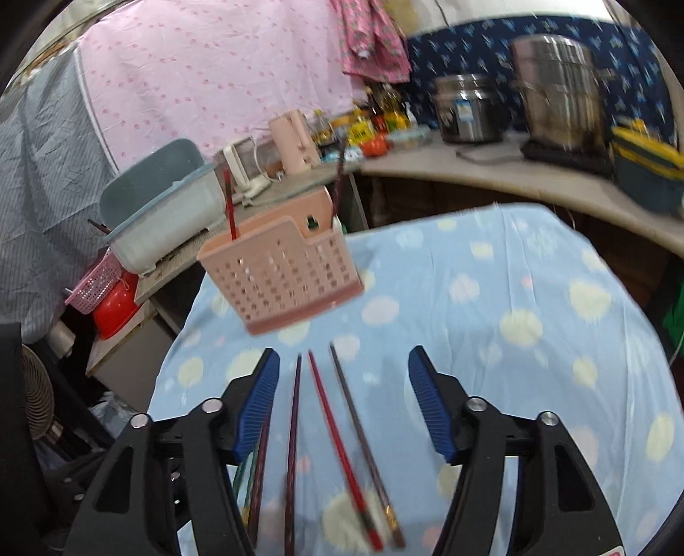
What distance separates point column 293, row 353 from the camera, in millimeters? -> approx. 324 mm
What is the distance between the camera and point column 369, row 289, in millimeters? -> approx. 370 mm
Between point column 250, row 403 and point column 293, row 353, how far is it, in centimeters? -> approx. 25.0 cm
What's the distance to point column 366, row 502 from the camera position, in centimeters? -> approx. 16.5 cm
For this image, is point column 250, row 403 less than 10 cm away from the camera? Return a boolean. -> true
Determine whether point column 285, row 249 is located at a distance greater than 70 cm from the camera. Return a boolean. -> false
